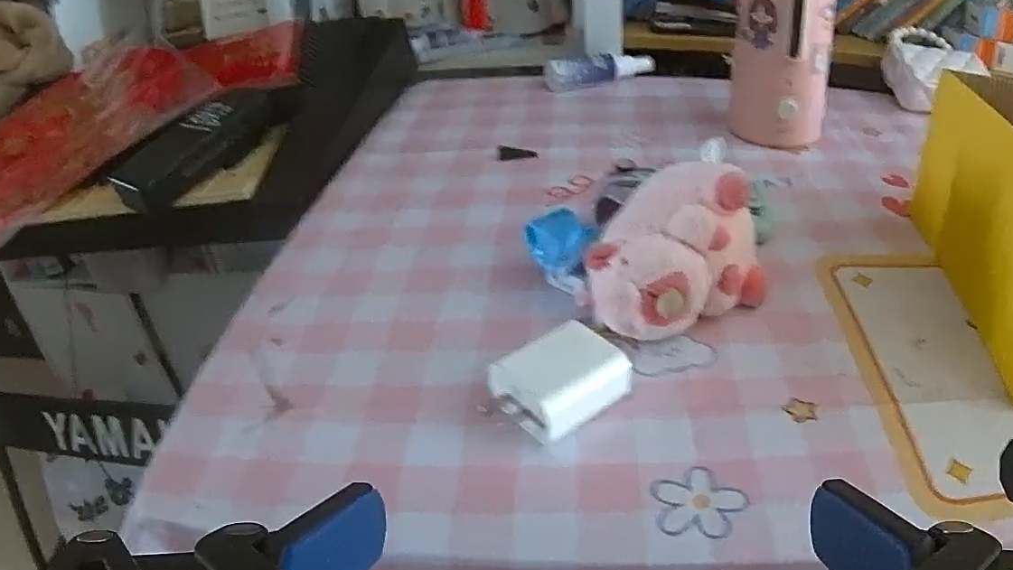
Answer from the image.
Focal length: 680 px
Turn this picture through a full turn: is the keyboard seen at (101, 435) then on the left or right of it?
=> left
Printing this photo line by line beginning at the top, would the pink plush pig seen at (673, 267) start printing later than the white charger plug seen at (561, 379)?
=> no
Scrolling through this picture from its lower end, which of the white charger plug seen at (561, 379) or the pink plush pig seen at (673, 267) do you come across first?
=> the white charger plug
